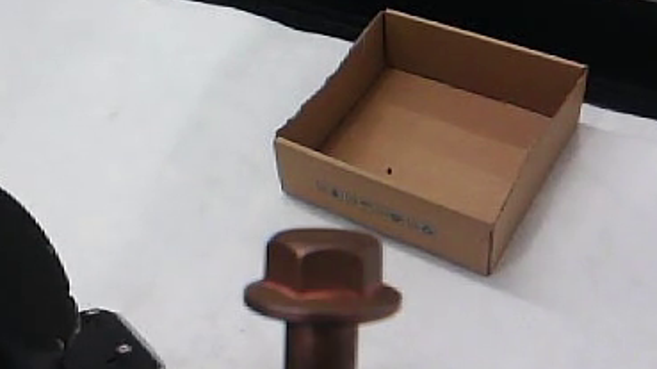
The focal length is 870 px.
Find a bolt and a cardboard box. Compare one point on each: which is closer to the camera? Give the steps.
Bolt: at (324, 287), depth ≈ 10.9 cm
Cardboard box: at (431, 141), depth ≈ 59.3 cm
Depths: 10.9 < 59.3
Closer to the camera: bolt
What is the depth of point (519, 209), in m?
0.530
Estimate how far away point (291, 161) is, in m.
0.546
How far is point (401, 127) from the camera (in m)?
0.605
